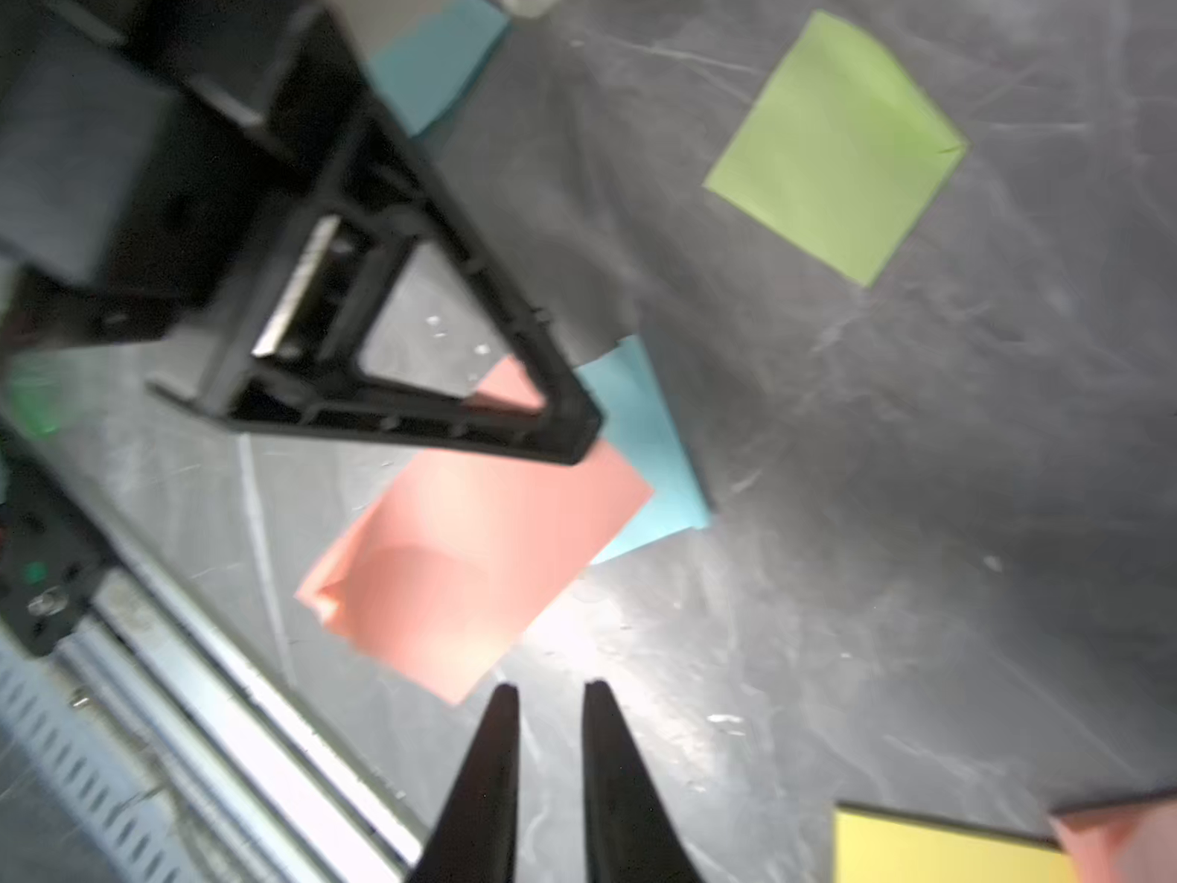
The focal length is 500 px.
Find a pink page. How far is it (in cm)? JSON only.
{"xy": [480, 534], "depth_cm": 12.5}
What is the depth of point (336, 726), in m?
0.24
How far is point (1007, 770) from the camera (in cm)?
18.2
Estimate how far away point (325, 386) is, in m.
0.10
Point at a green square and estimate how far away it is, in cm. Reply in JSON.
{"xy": [843, 155], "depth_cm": 19.5}
